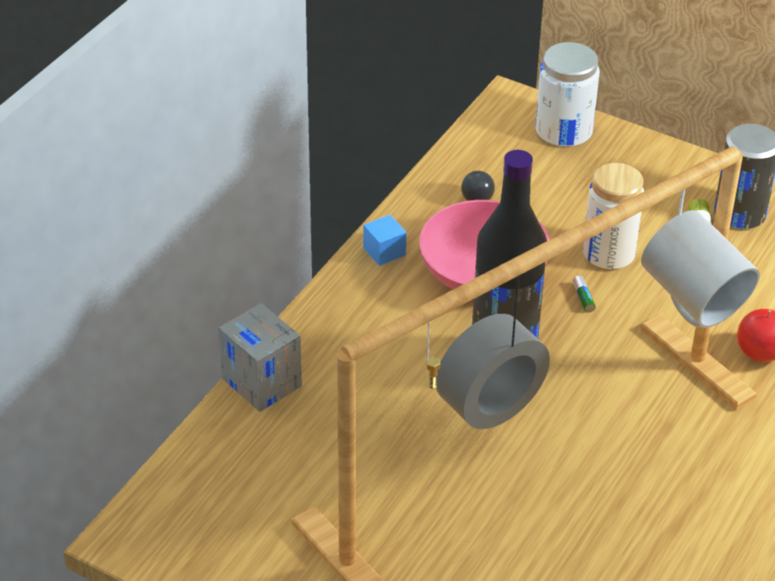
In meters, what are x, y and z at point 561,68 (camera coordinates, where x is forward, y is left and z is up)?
(2.349, -0.221, 0.281)

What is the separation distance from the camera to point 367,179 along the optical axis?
3.513 metres

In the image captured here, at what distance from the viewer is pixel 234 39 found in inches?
99.13

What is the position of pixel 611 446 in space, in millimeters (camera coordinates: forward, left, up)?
(2045, -247, -172)

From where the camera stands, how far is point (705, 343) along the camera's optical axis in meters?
2.106

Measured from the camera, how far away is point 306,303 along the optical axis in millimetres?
2205

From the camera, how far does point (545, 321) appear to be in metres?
2.188

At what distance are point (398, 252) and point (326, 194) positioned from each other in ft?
4.054

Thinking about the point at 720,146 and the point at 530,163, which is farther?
the point at 720,146

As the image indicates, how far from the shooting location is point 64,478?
2.543 m

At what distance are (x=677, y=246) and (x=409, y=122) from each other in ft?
5.816

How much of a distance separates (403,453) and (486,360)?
21.6 cm

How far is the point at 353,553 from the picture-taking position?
1896 mm

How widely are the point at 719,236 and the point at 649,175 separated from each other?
47.6cm

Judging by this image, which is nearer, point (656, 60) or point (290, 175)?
point (656, 60)

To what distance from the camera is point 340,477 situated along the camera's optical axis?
1.814 m

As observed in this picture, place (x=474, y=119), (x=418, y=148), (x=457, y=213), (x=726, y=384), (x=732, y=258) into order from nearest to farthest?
(x=732, y=258), (x=726, y=384), (x=457, y=213), (x=474, y=119), (x=418, y=148)

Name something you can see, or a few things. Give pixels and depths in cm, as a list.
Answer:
- can (751, 174): 224.4 cm
- block (384, 240): 223.2 cm
